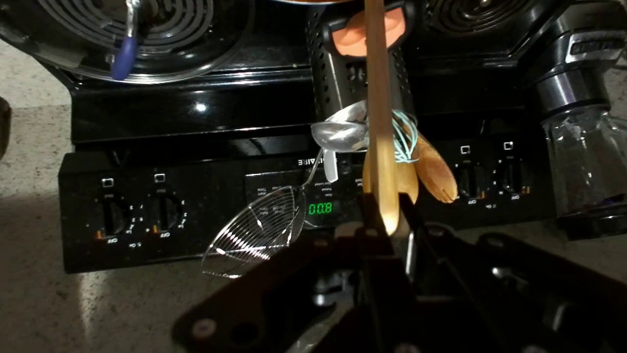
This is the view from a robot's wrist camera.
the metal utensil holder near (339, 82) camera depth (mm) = 409
